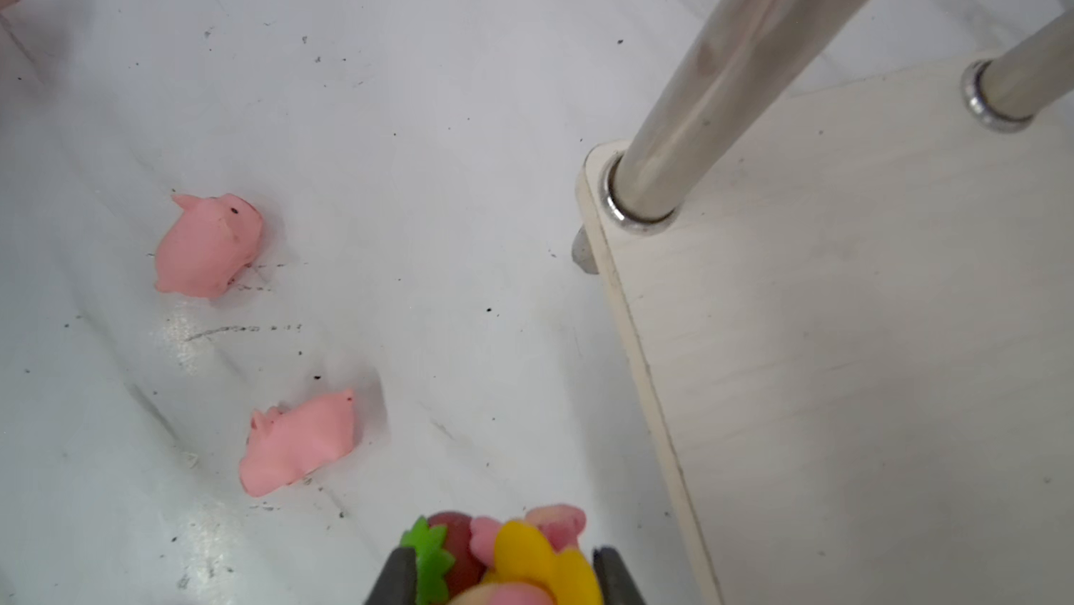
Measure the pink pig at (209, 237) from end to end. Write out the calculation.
Physical span ≈ 4.1 cm
Edge pixels: (199, 297), (216, 198)
Span in pixels = √((216 - 199)² + (297 - 198)²) = 100 px
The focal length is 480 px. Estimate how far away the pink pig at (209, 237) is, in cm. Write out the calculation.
Distance = focal length × physical span / span in pixels = 480 × 4.1 / 100 = 19.7 cm
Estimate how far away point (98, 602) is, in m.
0.194
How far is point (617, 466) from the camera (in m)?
0.219
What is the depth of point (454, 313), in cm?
22.9
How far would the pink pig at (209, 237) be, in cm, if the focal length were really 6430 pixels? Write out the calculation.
Distance = focal length × physical span / span in pixels = 6430 × 4.1 / 100 = 263.6 cm
